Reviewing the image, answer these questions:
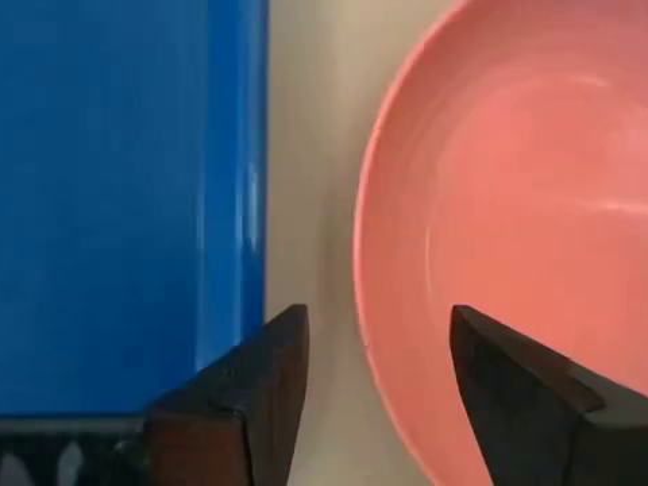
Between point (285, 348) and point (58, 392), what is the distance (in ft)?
0.483

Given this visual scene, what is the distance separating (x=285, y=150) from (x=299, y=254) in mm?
49

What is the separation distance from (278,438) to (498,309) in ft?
0.510

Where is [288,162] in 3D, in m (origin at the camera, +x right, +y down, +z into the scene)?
(-0.017, -0.038, 0.207)

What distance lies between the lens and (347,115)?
217 millimetres

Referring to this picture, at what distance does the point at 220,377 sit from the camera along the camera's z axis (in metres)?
0.068

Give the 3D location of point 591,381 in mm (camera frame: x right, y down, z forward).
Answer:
(41, 21, 65)

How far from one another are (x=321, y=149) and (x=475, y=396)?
0.148 meters

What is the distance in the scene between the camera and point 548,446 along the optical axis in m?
0.063

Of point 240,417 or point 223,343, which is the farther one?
point 223,343

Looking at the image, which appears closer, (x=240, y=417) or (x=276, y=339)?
(x=240, y=417)

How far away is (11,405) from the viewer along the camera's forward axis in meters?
0.176

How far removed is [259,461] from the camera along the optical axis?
6.5cm

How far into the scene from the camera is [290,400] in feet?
0.274

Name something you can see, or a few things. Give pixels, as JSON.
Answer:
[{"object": "plate", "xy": [554, 231]}, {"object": "tray", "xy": [66, 203]}]

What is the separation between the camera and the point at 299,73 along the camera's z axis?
21.6cm

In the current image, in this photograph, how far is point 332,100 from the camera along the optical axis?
0.712 ft

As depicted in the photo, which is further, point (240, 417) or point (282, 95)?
point (282, 95)
